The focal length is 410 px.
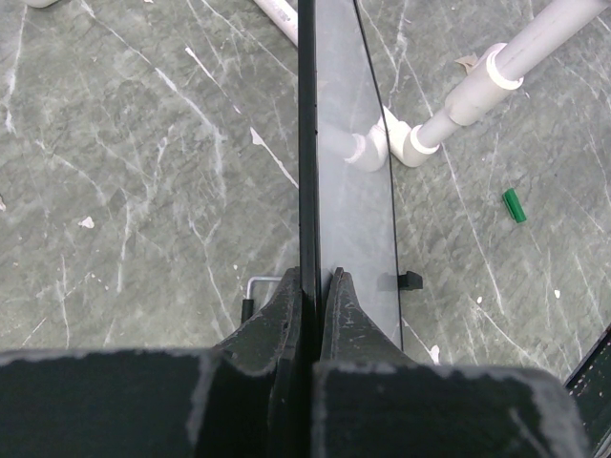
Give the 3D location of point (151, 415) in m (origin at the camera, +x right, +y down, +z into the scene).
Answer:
(-0.012, 0.015, 0.034)

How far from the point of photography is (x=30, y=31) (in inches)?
16.51

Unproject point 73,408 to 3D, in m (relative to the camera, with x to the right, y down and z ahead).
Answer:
(-0.019, 0.015, 0.035)

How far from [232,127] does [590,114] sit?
0.49 m

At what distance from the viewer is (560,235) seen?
0.48m

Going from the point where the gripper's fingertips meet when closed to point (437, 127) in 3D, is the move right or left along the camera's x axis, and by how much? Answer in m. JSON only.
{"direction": "right", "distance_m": 0.119}

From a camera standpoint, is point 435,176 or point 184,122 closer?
point 184,122

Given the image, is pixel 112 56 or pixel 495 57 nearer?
pixel 495 57

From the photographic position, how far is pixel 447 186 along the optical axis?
0.47 meters

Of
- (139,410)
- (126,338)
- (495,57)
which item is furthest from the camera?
(126,338)

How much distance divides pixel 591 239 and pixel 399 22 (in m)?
0.37

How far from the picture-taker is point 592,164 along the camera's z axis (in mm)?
520

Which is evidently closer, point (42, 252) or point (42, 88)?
point (42, 252)

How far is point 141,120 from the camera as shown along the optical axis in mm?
418

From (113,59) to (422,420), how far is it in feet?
1.58

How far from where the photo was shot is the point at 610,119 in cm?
54.6

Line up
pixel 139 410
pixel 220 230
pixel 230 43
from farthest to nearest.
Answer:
pixel 230 43, pixel 220 230, pixel 139 410

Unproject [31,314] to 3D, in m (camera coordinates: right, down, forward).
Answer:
(-0.227, 0.071, 0.359)

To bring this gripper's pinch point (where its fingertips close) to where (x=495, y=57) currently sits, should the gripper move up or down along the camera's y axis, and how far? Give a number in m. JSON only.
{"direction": "up", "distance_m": 0.147}

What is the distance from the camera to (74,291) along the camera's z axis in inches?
14.54

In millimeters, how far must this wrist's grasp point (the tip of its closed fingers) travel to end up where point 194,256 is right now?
269

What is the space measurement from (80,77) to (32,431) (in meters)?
0.46

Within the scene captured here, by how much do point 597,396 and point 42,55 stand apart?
0.68m

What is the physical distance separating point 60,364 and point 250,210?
38.1 cm

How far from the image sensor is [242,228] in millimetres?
410

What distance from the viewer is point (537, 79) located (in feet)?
1.76

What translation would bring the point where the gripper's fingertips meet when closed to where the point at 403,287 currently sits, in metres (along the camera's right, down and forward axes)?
(0.093, 0.041, 0.261)
